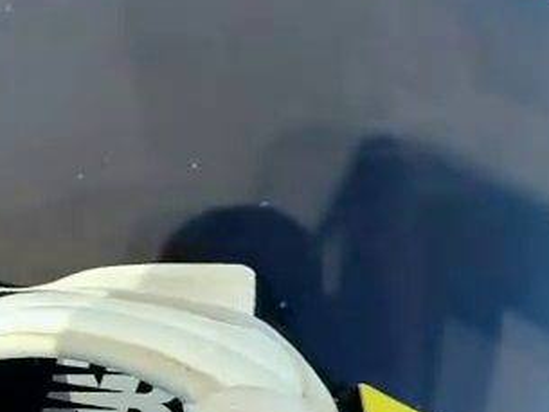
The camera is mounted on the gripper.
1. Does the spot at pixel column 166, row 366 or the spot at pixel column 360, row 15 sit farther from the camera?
the spot at pixel column 360, row 15
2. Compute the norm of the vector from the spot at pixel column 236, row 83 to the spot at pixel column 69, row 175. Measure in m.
0.088 m
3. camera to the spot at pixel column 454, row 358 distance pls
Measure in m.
0.168 m
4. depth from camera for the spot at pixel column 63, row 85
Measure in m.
0.160 m
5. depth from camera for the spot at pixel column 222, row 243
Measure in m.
0.160 m
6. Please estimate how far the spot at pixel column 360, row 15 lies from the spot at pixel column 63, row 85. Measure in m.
0.162 m
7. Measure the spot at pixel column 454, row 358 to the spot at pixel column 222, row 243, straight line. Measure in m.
0.131 m
